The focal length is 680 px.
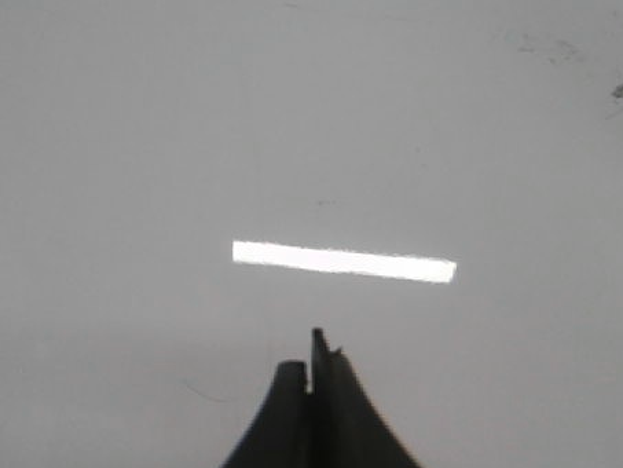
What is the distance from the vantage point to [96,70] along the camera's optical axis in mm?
336

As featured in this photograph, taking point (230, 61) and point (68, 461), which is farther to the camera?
point (230, 61)

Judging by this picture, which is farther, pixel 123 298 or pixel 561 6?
pixel 561 6

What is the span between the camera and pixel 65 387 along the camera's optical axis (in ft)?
1.048

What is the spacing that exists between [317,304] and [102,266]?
10.5 cm

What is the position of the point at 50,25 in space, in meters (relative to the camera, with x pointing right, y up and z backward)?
(-0.130, 0.104, -0.337)

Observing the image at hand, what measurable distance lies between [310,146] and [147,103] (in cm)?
8.3

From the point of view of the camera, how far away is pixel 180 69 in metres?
0.338

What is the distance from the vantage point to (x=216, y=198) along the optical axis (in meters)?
0.332

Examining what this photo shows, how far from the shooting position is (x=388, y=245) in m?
0.333

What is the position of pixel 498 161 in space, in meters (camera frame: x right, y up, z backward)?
(0.094, 0.036, -0.340)

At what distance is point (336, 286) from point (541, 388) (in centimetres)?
10.9

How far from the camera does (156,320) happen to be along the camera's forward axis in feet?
1.064

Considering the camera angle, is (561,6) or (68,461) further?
(561,6)

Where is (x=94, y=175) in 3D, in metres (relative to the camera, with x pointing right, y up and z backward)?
(-0.106, 0.029, -0.331)

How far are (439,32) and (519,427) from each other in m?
0.198

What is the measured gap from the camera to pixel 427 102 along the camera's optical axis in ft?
1.122

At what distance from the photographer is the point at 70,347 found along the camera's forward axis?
0.321 metres

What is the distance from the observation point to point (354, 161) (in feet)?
1.106

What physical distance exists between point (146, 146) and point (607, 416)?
25.7 centimetres

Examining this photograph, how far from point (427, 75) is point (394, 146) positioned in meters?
0.041
